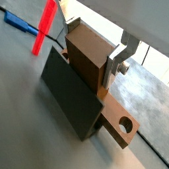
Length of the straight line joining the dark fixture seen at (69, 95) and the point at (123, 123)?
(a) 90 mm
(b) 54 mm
a
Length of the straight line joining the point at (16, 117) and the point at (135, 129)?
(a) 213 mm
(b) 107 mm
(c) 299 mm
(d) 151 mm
d
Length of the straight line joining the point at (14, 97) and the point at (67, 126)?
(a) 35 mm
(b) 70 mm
b
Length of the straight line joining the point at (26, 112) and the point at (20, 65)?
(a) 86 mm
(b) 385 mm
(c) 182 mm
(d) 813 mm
a
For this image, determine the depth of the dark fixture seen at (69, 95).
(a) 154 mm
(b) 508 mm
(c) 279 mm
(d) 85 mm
a
